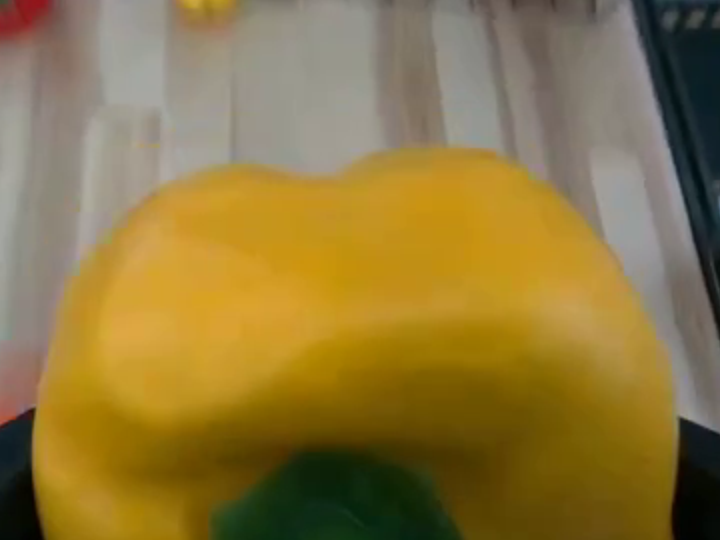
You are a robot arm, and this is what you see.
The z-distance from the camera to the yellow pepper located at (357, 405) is 6.5 centimeters.
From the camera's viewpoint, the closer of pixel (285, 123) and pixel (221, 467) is pixel (221, 467).
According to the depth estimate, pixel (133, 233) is 7.6 centimeters from the camera.
